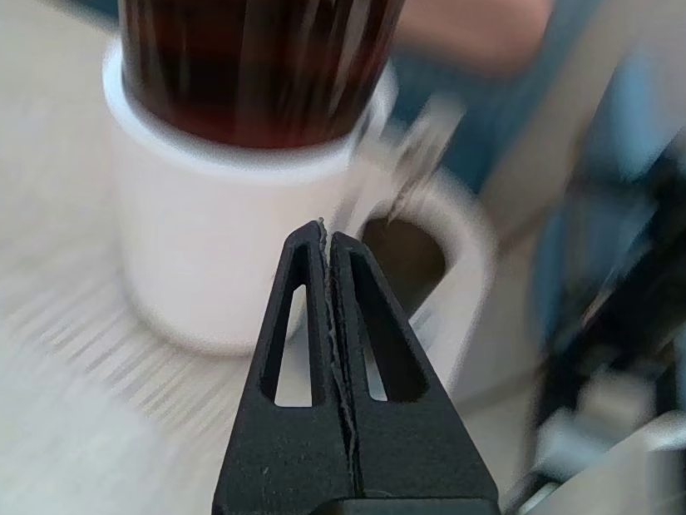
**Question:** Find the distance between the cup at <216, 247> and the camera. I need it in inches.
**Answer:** 15.4 in.

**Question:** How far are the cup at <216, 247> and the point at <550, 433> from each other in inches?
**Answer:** 16.0 in.

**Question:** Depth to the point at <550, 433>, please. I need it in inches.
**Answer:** 23.0 in.

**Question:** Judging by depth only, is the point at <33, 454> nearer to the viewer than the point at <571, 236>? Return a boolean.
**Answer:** True

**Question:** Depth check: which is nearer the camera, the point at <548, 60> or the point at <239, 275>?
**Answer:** The point at <239, 275>.

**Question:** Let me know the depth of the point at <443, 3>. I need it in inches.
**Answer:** 45.0 in.

